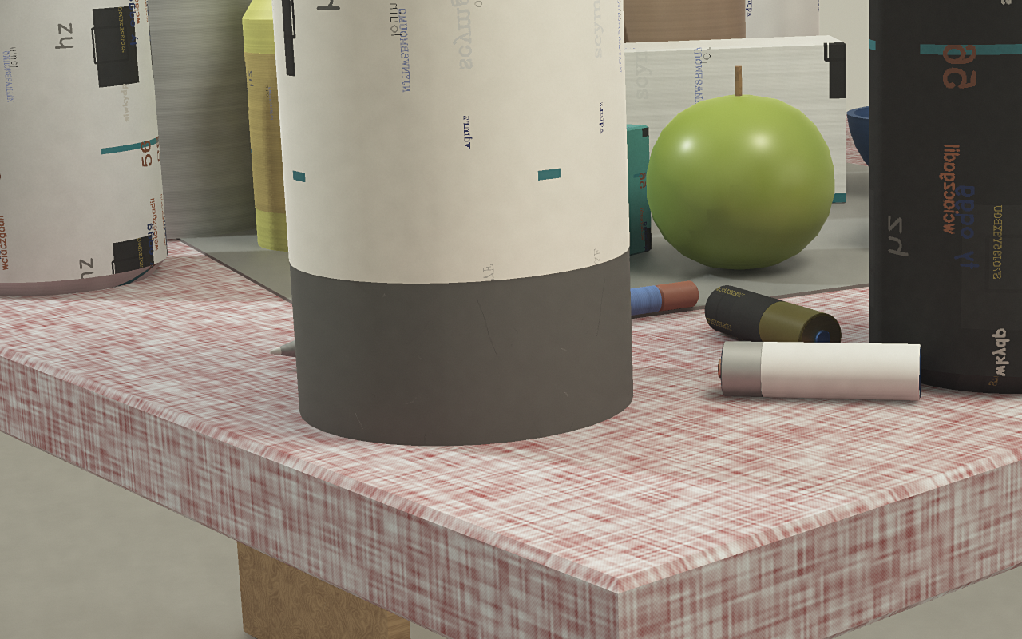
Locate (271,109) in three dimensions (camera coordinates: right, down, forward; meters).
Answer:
(-0.092, -0.081, 0.710)

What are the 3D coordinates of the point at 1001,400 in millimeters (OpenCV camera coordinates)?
(124, 20, 465)

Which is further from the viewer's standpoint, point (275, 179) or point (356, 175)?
point (275, 179)

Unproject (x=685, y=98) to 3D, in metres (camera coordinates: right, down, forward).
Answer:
(0.073, -0.093, 0.773)

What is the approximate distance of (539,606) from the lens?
369mm

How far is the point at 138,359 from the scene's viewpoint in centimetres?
55.1

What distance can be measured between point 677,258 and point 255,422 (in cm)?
23.9

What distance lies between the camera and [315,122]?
17.41 inches

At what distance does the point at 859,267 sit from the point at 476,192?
246 mm

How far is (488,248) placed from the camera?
435mm

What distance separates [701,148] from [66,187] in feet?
0.725

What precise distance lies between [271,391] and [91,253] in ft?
0.574

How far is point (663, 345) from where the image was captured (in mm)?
541

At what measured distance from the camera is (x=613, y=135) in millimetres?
454

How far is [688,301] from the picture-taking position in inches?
22.91

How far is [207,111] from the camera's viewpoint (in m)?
0.755

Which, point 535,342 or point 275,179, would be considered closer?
point 535,342

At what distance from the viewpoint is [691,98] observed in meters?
0.773

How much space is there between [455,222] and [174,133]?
34.7cm

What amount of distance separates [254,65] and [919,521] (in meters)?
0.390
